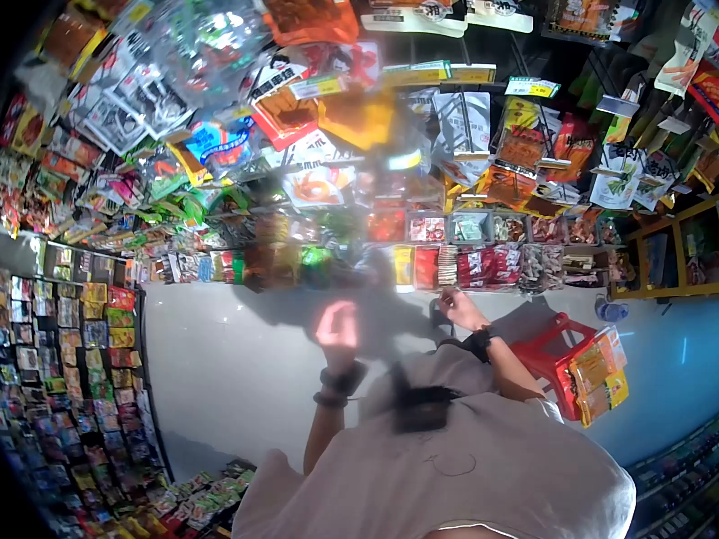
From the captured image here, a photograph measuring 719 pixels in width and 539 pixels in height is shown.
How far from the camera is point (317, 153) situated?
2.312 ft

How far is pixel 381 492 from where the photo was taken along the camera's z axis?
0.21 m

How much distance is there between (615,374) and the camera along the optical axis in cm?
66.5

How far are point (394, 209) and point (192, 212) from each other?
0.95 metres

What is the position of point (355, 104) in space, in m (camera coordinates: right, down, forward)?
(-0.017, -0.360, 0.532)

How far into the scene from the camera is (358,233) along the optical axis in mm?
1263

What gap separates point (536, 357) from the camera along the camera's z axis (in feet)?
3.76

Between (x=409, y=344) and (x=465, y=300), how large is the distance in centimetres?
73.3

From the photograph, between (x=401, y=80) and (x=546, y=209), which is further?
(x=546, y=209)

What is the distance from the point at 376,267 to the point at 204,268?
3.640ft

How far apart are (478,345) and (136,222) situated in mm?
1870

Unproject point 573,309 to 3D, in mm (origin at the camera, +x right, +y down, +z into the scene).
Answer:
(1178, 228, 1202)

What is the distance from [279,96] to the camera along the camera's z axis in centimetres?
55.0

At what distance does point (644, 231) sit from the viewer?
0.79 m

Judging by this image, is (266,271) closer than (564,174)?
No

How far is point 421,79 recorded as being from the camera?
0.34 m

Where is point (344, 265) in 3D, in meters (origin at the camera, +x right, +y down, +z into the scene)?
(-0.070, -0.021, 1.314)

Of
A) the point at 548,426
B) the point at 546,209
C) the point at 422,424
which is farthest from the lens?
the point at 546,209

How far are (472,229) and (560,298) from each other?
658 mm

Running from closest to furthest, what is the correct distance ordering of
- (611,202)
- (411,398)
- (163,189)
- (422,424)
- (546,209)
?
(422,424)
(411,398)
(611,202)
(163,189)
(546,209)

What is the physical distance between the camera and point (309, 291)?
56.59 inches

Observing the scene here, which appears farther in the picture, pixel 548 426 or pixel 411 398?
pixel 411 398

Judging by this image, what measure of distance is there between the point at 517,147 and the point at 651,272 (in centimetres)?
96.9
